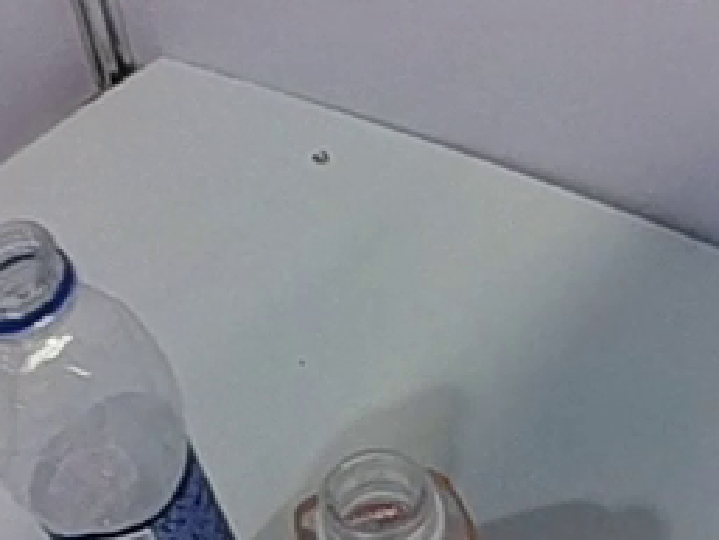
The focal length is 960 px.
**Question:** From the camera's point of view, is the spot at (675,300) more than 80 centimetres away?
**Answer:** no

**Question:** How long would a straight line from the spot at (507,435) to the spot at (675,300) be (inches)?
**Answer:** approx. 5.3 inches

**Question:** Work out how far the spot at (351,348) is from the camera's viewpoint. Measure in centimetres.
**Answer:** approx. 52.4 centimetres

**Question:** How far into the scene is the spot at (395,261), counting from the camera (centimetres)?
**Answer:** approx. 57.1 centimetres

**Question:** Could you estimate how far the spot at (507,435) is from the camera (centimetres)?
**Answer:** approx. 46.3 centimetres

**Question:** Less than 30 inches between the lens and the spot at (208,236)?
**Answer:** yes

